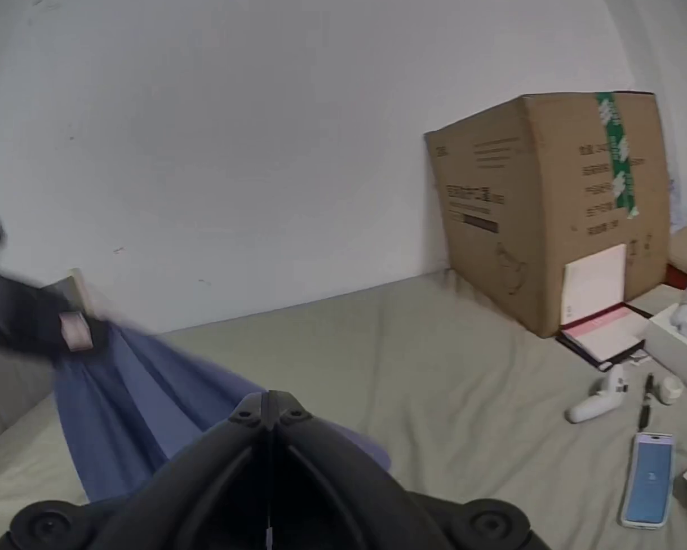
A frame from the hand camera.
Compute the depth of the surface at column 35, row 273 in camera coordinates. Give it in centimeters. Use a full sentence. -> Measured from the camera, the surface at column 35, row 273 is 103.3 cm away.
Work out how far the surface at column 397, row 188 is from the camera's viewpoint. Give it in centimeters. Use a full sentence. -> Relative to the camera, the surface at column 397, row 188 sits at a depth of 112.5 cm.
Camera-to-surface at column 40, row 462 range, in centimeters? Use a full sentence. -> From the lens, the surface at column 40, row 462 is about 40.9 cm away.
Distance from camera: which is greater, the surface at column 464, row 201 or the surface at column 402, row 368? Use a full sentence. -> In this photo, of the surface at column 464, row 201 and the surface at column 402, row 368, the more distant one is the surface at column 464, row 201.
Give me the direct distance from the surface at column 35, row 273 to the surface at column 133, row 176. Give it in centimeters. Use a full sentence. -> The surface at column 35, row 273 and the surface at column 133, row 176 are 77.7 cm apart.
The surface at column 40, row 462 to the surface at column 402, row 368, how far, in centimeters? Use a full sentence. -> The surface at column 402, row 368 lies at a distance from the surface at column 40, row 462 of about 86.0 cm.
